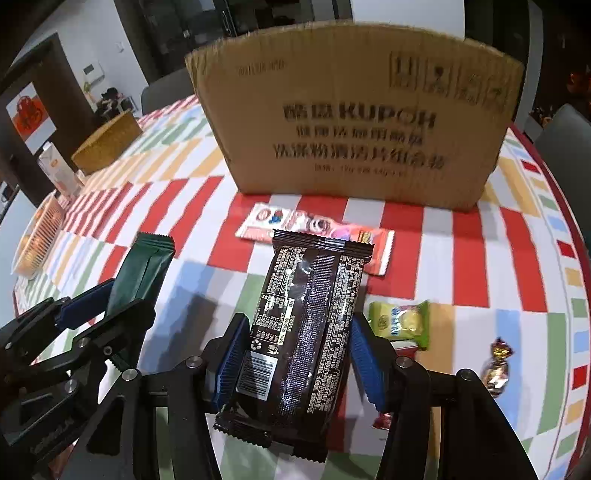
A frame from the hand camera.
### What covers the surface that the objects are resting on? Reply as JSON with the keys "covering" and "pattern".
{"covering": "tablecloth", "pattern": "multicoloured stripes and checks"}

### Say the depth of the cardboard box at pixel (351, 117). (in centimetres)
13.7

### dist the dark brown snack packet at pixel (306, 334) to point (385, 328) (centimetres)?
5.8

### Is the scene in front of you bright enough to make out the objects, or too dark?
Bright enough

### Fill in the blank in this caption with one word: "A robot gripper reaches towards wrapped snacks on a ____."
table

